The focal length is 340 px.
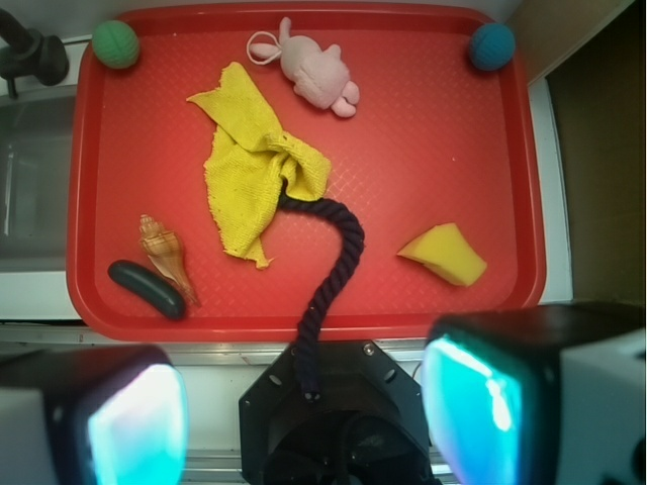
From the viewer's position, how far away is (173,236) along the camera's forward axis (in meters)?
0.265

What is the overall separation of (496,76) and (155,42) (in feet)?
1.042

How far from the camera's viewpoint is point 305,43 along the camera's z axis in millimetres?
257

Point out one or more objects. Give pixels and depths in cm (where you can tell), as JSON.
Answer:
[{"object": "crumpled yellow cloth", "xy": [248, 167], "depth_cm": 26.9}, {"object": "sponge", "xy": [445, 254], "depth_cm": 27.0}, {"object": "dark navy rope", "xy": [339, 263]}, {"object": "tray", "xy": [435, 152], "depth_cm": 29.1}]

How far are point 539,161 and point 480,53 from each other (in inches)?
4.34

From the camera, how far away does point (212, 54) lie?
0.959 ft

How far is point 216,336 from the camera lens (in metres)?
0.268

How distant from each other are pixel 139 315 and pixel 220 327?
0.073 metres

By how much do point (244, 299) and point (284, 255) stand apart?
5.1cm

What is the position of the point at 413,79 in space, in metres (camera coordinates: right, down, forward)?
(0.096, -0.152, 0.294)

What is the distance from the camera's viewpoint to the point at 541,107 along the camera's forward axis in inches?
11.59

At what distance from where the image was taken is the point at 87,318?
26.6 cm

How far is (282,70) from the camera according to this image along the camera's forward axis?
27.3 centimetres

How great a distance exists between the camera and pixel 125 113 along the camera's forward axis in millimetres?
288

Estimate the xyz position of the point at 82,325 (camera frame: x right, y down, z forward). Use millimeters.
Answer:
(-194, 68, 277)
